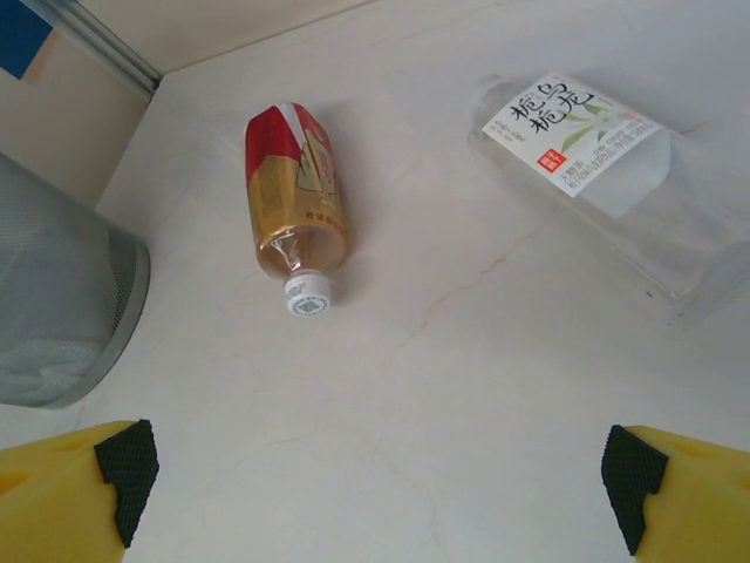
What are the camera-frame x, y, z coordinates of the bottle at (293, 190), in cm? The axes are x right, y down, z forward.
(-5.7, -6.5, 32.9)
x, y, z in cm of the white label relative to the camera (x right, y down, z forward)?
(10.4, -8.3, 24.9)
